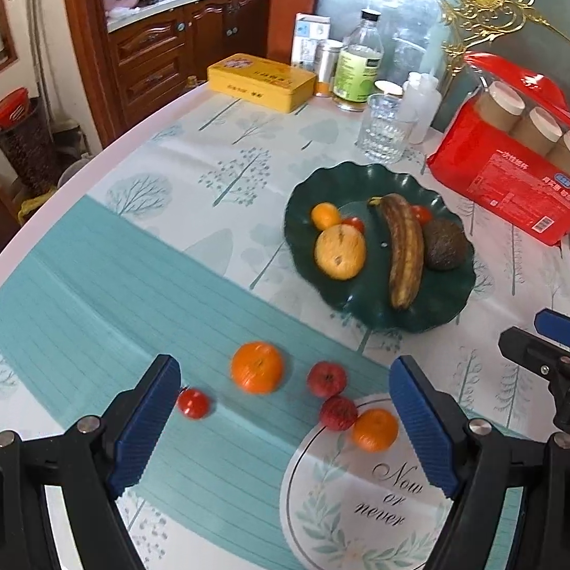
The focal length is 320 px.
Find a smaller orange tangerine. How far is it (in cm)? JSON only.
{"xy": [376, 428], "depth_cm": 24.1}
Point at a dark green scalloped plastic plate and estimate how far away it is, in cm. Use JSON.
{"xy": [456, 298], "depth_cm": 32.7}
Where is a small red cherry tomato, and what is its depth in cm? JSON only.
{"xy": [194, 402], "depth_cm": 24.9}
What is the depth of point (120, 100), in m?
1.036
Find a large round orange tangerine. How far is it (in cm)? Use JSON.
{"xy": [255, 367], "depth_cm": 25.7}
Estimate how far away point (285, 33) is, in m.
0.529
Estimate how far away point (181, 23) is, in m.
1.109
